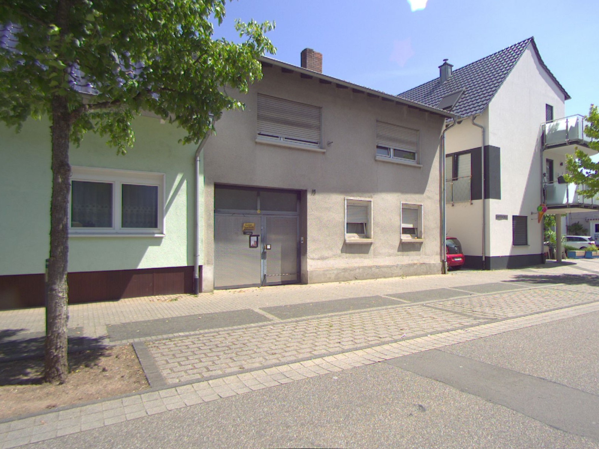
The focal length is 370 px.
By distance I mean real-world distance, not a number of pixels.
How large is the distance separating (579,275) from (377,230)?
7617 millimetres

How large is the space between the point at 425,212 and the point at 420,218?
1.23 ft

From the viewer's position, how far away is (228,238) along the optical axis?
10.2 m

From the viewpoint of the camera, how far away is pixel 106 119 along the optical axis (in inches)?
232

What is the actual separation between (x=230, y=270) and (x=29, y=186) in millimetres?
4810

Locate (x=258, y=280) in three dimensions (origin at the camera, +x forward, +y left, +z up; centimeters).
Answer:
(1069, 120, -155)

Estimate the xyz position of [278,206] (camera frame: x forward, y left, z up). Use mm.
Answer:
(11088, 619, 513)

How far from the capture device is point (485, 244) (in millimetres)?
16198

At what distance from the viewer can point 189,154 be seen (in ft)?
30.4

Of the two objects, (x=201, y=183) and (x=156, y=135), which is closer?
(x=156, y=135)

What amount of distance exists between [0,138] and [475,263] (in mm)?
16922

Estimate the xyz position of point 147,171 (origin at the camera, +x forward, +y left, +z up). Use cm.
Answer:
(882, 359, 121)

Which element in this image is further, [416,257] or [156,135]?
[416,257]

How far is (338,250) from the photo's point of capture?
11796 mm

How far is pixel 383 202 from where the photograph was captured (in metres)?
12.8

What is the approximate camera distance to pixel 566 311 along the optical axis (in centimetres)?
714

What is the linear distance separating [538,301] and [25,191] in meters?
11.1

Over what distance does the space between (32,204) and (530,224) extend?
2005 cm

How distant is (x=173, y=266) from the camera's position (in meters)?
9.02

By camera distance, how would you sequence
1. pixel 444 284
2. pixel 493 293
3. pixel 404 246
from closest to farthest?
pixel 493 293, pixel 444 284, pixel 404 246

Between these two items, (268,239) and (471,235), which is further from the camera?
(471,235)

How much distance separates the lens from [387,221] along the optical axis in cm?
1294

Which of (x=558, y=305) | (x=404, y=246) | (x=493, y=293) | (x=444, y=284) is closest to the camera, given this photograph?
(x=558, y=305)
